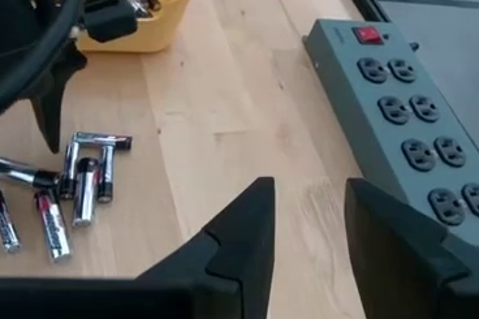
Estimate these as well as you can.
If the gripper slid straight sideways into the power strip, which side of the power strip, as the camera sees it, would not take the hit, left or right?
=> right
After flipping this image so left swaps with right, is the power strip on the right or left?
=> left
